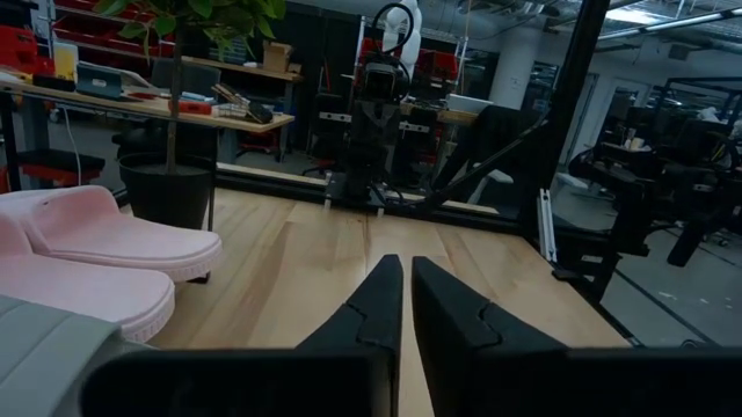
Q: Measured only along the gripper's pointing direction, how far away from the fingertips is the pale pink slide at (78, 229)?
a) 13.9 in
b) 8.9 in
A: b)
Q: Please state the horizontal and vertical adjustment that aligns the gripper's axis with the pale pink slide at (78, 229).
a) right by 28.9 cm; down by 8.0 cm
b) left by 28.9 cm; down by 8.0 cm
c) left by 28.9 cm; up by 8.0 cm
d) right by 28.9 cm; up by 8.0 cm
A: b)
